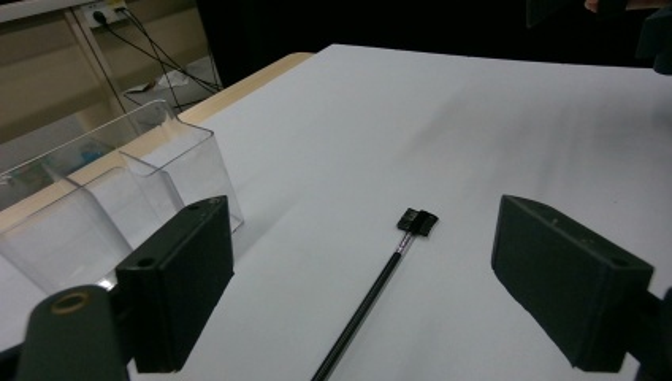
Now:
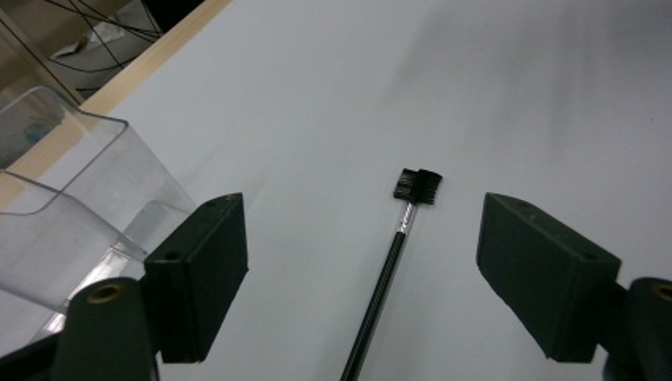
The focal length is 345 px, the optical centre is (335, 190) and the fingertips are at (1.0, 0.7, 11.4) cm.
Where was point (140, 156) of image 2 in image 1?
[214, 159]
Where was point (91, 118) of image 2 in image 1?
[184, 126]
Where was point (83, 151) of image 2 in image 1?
[171, 149]
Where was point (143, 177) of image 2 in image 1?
[213, 174]
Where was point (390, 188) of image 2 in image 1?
[395, 221]
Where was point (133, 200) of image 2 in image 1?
[201, 189]
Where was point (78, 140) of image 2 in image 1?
[166, 143]
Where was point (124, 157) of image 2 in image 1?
[204, 157]
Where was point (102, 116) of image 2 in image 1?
[194, 125]
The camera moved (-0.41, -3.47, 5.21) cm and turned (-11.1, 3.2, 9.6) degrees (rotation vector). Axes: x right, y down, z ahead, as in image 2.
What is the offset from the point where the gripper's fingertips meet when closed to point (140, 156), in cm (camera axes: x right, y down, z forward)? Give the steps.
Match in image 1: (214, 159)
Lens distortion: small
Without the rotation = (214, 159) rotated by (11.1, -3.2, -9.6) degrees = (178, 112)
Parallax in y = 112 − 156 = -44 px
Pixels from centre = 112 − 190 = -78 px
Depth = (focal length × move down − pixels from centre × move ahead) / parallax = (345 × (-3.47) − (-78) × 5.21) / (-44) = (-1197.15 − (-406.38)) / (-44) = -790.77 / (-44) = 18.0 cm
Right of the camera = (x − centre x) × depth / focal length = (140 − 335) × 18.0 / 345 = -10.2 cm
Down from the camera = (y − centre y) × depth / focal length = (156 − 190) × 18.0 / 345 = -1.8 cm
Offset = (right, down, depth) − fingertips = (-10.2, -1.8, 18.0) − (1.0, 0.7, 11.4) = (-11.2, -2.5, 6.6) cm
Between the fingers? no
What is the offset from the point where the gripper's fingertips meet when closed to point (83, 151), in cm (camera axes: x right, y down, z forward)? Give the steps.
Match in image 1: (171, 149)
Lens distortion: small
Without the rotation = (171, 149) rotated by (11.1, -3.2, -9.6) degrees = (130, 109)
Parallax in x = 130 − 83 = 47 px
Pixels from centre = 130 − 335 = -205 px
Depth = (focal length × move right − pixels from centre × move ahead) / parallax = (345 × (-0.41) − (-205) × 5.21) / 47 = (-141.45 − (-1068.05)) / 47 = 926.6 / 47 = 19.7 cm
Right of the camera ≈ -14.6 cm
Down from the camera ≈ -2.3 cm
Offset = (right, down, depth) − fingertips = (-14.6, -2.3, 19.7) − (1.0, 0.7, 11.4) = (-15.6, -3.0, 8.3) cm
Between the fingers? no
